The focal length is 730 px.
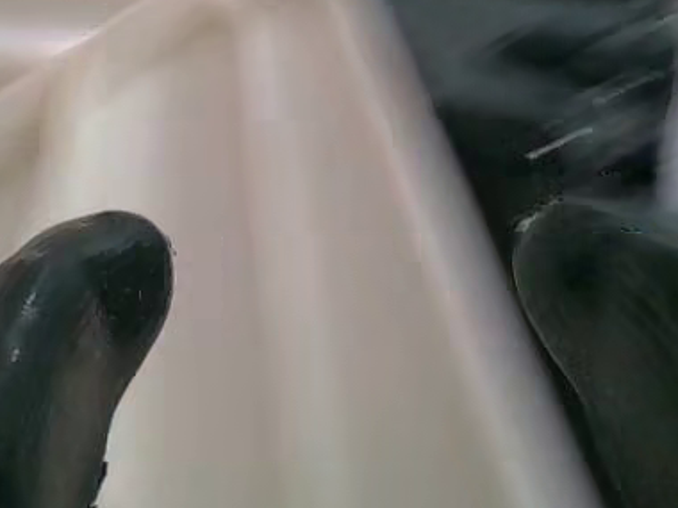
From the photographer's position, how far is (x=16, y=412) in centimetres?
6.0

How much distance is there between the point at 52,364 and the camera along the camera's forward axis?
2.55 inches

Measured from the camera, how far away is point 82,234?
84 millimetres

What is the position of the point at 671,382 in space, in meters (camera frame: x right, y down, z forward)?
(0.031, 0.012, 0.073)

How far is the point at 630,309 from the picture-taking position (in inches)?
3.06

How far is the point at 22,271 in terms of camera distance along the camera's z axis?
7.3 centimetres

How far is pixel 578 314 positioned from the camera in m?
0.089

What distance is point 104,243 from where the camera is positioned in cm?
8.3

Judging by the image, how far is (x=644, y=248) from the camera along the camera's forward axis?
0.078 metres

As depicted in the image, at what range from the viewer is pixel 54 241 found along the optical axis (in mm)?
80
